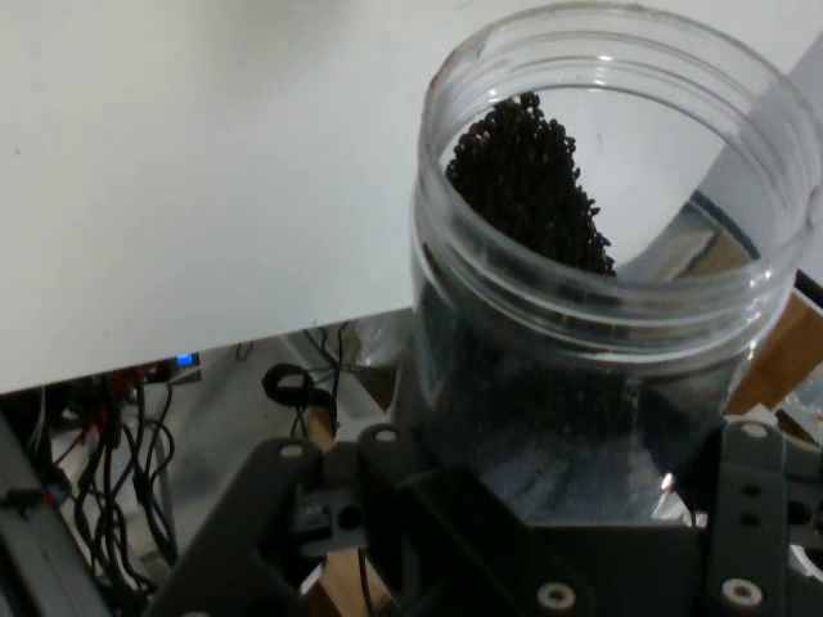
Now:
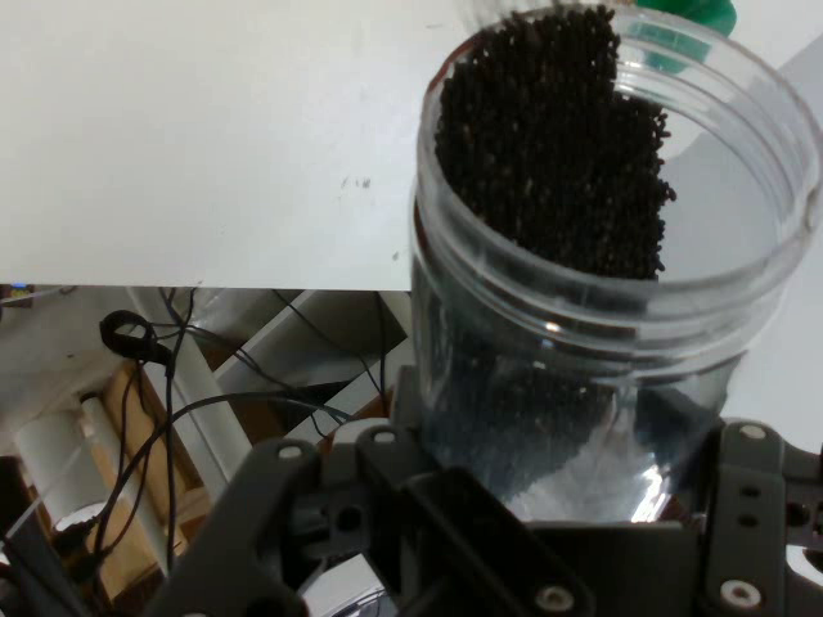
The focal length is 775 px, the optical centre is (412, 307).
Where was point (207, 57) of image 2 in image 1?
[238, 104]
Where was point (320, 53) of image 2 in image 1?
[353, 67]
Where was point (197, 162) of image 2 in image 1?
[266, 208]
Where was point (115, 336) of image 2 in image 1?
[278, 389]
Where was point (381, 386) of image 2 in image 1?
hidden
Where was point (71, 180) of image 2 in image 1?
[150, 256]
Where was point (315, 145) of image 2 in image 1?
[381, 161]
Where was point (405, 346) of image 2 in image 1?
hidden
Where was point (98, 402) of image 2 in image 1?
hidden
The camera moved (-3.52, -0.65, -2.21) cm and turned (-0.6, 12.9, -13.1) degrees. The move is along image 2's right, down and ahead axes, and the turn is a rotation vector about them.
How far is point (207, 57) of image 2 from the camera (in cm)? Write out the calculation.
Same point in image 1: (238, 104)
Lens distortion: small
With the camera's turn undone = (238, 104) rotated by (0.6, -12.9, 13.1) degrees = (100, 22)
Parallax in x = 100 − 207 = -107 px
Pixels from centre = 100 − 412 = -312 px
Depth = (focal length × move right − pixels from centre × move ahead) / parallax = (775 × (-3.52) − (-312) × (-2.21)) / (-107) = (-2728 − 689.52) / (-107) = -3417.52 / (-107) = 31.9 cm
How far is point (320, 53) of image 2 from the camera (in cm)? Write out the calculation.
Same point in image 1: (353, 67)
Lens distortion: small
With the camera's turn undone = (353, 67) rotated by (0.6, -12.9, 13.1) degrees = (233, 22)
Parallax in x = 233 − 320 = -87 px
Pixels from centre = 233 − 412 = -179 px
Depth = (focal length × move right − pixels from centre × move ahead) / parallax = (775 × (-3.52) − (-179) × (-2.21)) / (-87) = (-2728 − 395.59) / (-87) = -3123.59 / (-87) = 35.9 cm
